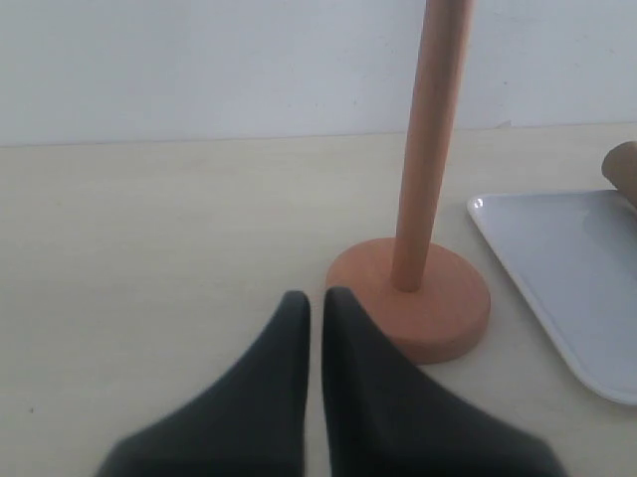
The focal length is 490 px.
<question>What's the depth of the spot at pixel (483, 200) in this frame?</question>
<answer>Approximately 531 mm.</answer>
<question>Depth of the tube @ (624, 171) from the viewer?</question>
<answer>Approximately 505 mm.</answer>
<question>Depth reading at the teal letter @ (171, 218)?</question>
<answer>I can't find the teal letter in this picture.</answer>
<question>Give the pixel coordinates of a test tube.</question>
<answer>I can't see the test tube here.</answer>
